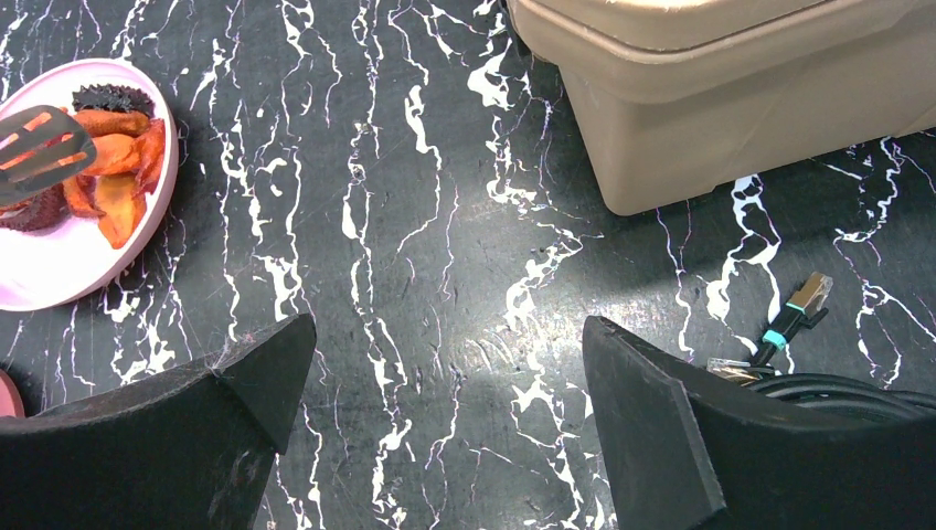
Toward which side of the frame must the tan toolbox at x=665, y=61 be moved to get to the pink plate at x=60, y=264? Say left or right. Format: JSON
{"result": "left"}

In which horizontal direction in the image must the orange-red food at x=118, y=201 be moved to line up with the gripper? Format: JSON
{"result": "right"}

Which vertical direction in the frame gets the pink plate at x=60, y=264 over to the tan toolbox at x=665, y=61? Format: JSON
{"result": "up"}

